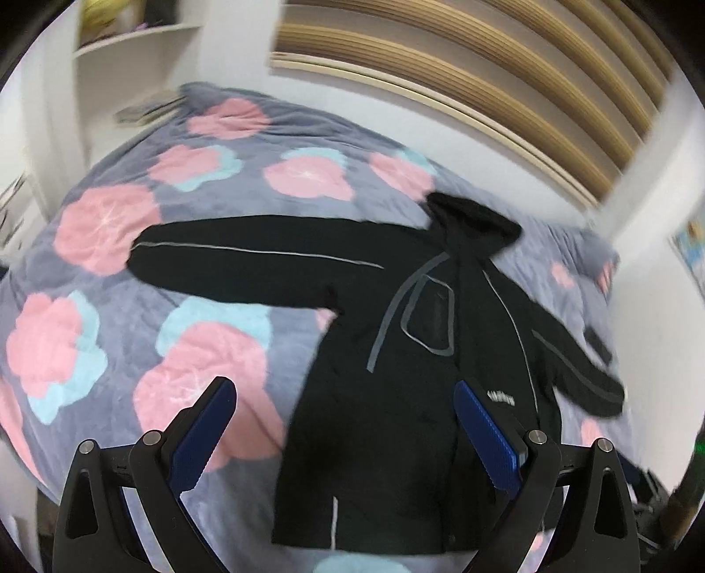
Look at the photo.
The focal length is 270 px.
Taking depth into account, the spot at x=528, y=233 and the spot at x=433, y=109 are 533 mm apart.
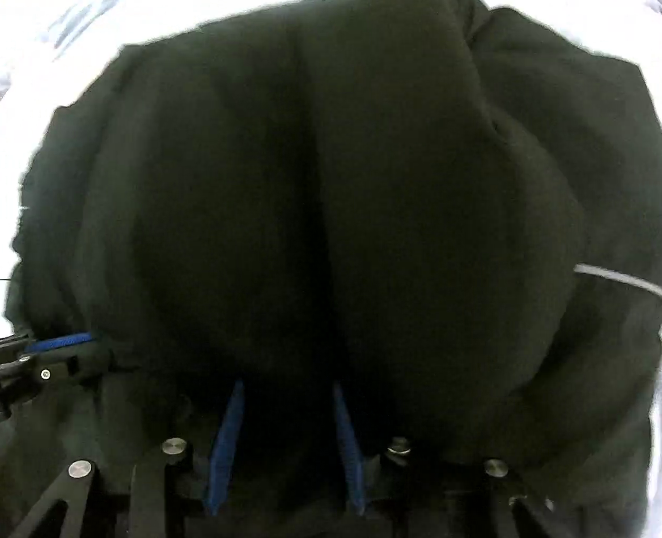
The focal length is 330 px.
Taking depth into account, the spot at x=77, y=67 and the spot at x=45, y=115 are 119 mm apart.
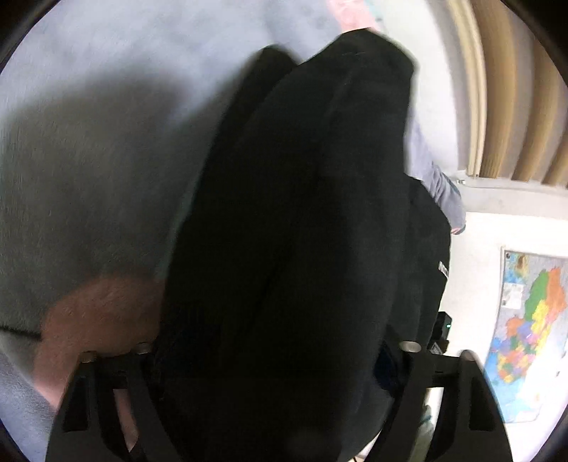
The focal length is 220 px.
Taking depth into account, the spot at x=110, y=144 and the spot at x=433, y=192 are 884 mm apart.
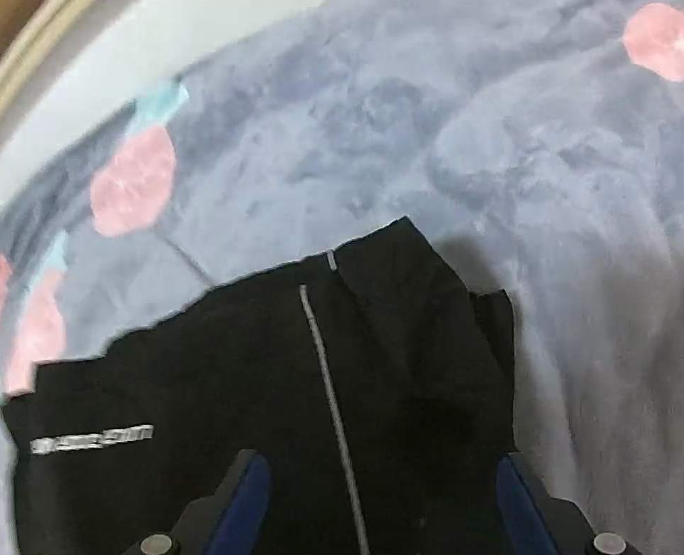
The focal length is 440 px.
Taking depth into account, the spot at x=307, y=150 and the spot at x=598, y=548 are 386 mm apart.
